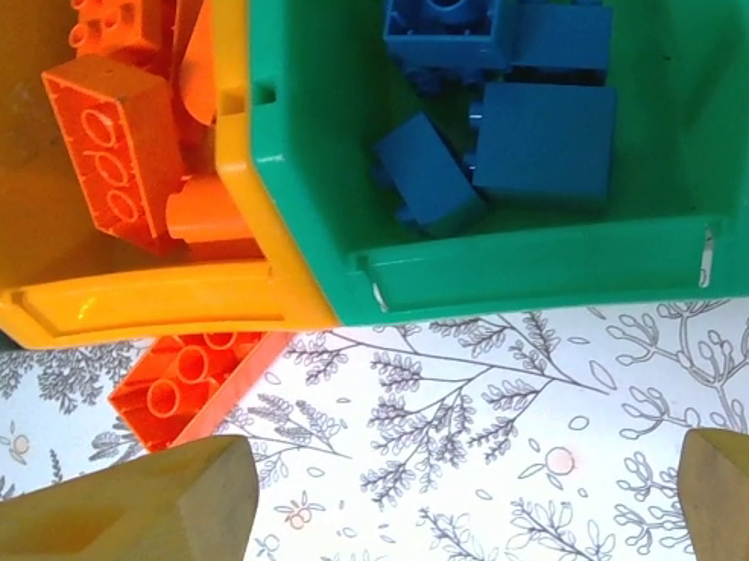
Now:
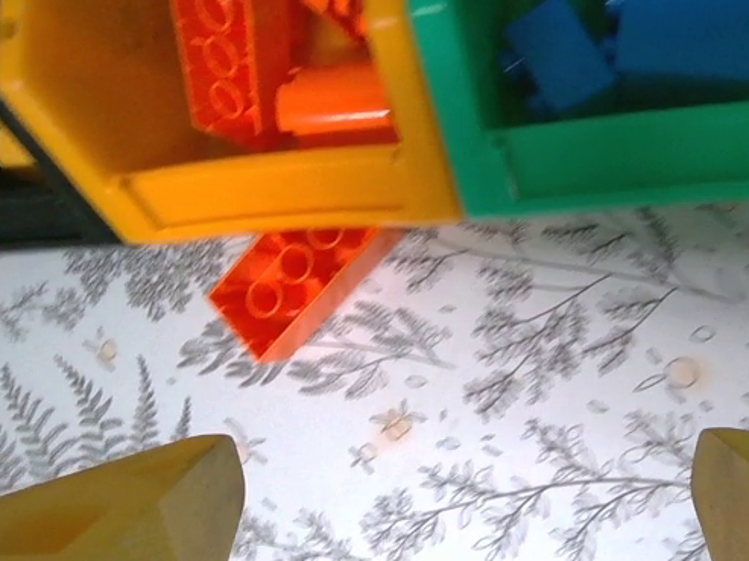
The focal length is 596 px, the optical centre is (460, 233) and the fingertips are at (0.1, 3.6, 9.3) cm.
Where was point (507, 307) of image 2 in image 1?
[398, 398]
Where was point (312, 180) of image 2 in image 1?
[196, 292]
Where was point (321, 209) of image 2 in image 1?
[208, 318]
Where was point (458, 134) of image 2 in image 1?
[320, 258]
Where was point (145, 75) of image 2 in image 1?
[41, 183]
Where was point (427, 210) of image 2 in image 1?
[305, 319]
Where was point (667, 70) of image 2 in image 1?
[520, 187]
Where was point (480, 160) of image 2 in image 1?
[346, 277]
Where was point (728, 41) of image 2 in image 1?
[574, 161]
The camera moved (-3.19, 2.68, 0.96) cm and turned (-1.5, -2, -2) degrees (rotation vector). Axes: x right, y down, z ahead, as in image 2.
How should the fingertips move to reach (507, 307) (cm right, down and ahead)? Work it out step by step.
Match in image 1: (398, 398)
Lens distortion: small
With the camera's turn undone = (398, 398) rotated by (1.5, 2, 2) degrees = (414, 379)
Disparity in x = 414 - 507 = -93 px
Pixels from centre = 414 - 460 = -46 px
Depth = (focal length × move right - pixels from centre × move ahead) / disparity = (596 × (-3.19) - (-46) × 0.96) / (-93) = (-1901.24 - (-44.16)) / (-93) = -1857.08 / (-93) = 20.0 cm
Right of the camera = (x - centre x) × depth / focal length = (507 - 460) × 20.0 / 596 = 1.6 cm
Down from the camera = (y - centre y) × depth / focal length = (307 - 233) × 20.0 / 596 = 2.5 cm
From the fingertips = (right, down, depth) - fingertips = (1.6, 2.5, 20.0) - (0.1, 3.6, 9.3) = (1.5, -1.1, 10.7) cm
Is that point where the fingertips would close? no
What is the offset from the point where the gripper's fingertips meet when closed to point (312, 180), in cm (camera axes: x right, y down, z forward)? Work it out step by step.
Match in image 1: (196, 292)
Lens distortion: small
With the camera's turn undone = (196, 292) rotated by (1.5, 2, 2) degrees = (219, 267)
Disparity in x = 219 - 312 = -93 px
Pixels from centre = 219 - 460 = -241 px
Depth = (focal length × move right - pixels from centre × move ahead) / disparity = (596 × (-3.19) - (-241) × 0.96) / (-93) = (-1901.24 - (-231.36)) / (-93) = -1669.88 / (-93) = 18.0 cm
Right of the camera = (x - centre x) × depth / focal length = (312 - 460) × 18.0 / 596 = -4.5 cm
Down from the camera = (y - centre y) × depth / focal length = (180 - 233) × 18.0 / 596 = -1.6 cm
From the fingertips = (right, down, depth) - fingertips = (-4.5, -1.6, 18.0) - (0.1, 3.6, 9.3) = (-4.6, -5.2, 8.7) cm
Is that point where the fingertips would close? no
